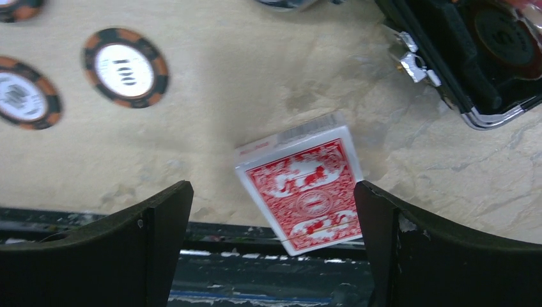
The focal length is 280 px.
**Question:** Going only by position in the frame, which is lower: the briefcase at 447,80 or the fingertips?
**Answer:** The fingertips.

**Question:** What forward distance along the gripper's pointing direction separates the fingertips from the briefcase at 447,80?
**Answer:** 0.009 metres.

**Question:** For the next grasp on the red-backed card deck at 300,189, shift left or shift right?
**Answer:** Right.

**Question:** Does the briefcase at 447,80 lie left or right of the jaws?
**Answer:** Right.

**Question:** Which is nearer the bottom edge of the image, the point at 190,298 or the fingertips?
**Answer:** The point at 190,298.

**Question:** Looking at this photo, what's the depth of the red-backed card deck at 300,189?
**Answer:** 0.164 metres.

